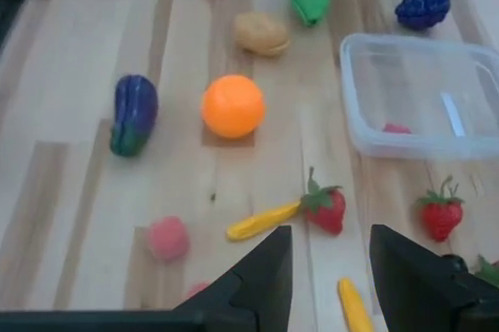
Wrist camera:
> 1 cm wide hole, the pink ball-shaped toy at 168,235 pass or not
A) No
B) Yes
A
